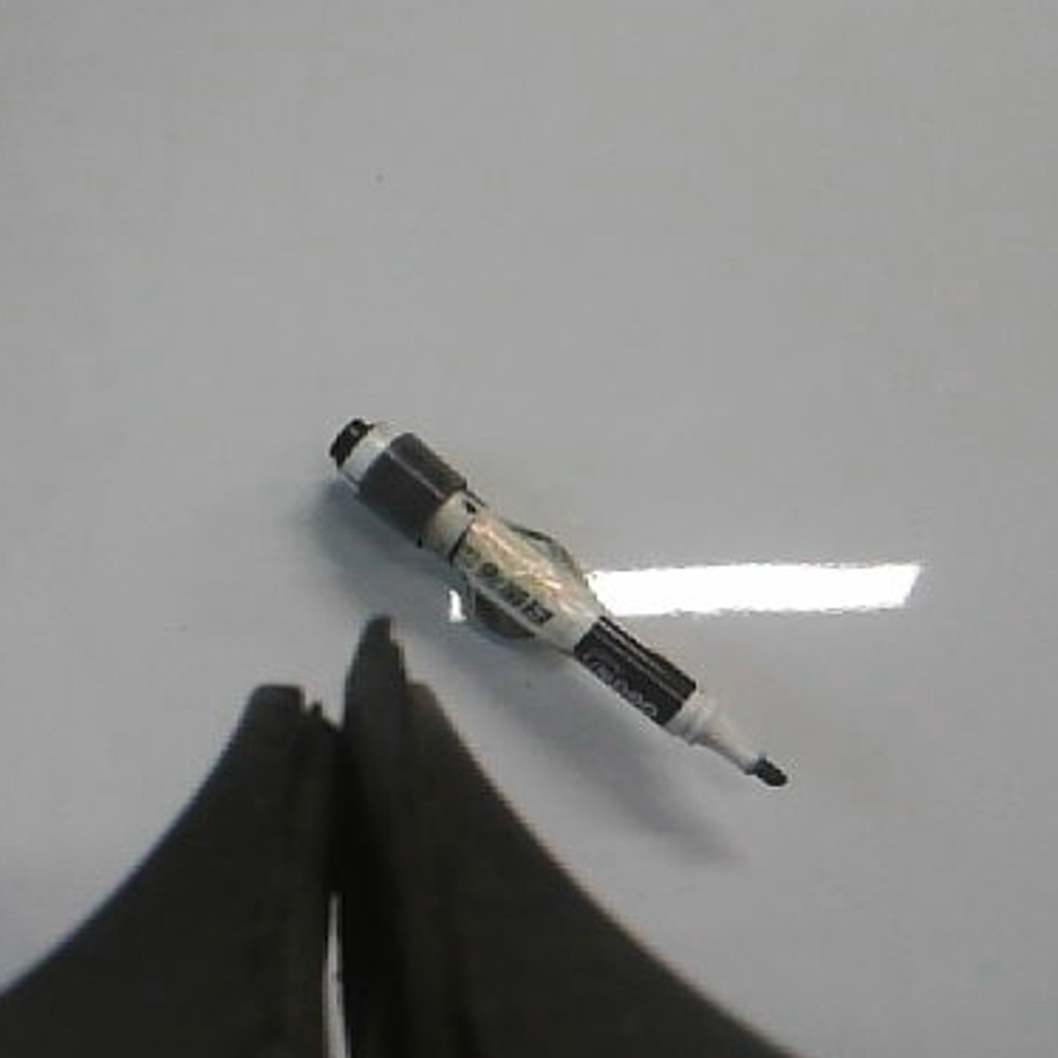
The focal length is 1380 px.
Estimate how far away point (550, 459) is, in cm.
37.5
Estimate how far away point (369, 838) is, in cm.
10.8
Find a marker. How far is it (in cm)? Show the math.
Location: (524, 584)
Endpoints: (355, 420), (679, 736)
Apparent size = sqrt((679 - 355)^2 + (736 - 420)^2) = 453 px
Physical size: about 11.1 cm
Depth = focal length * physical size / apparent size = 1380 * 11.1 / 453 = 33.8 cm
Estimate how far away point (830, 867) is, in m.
0.353
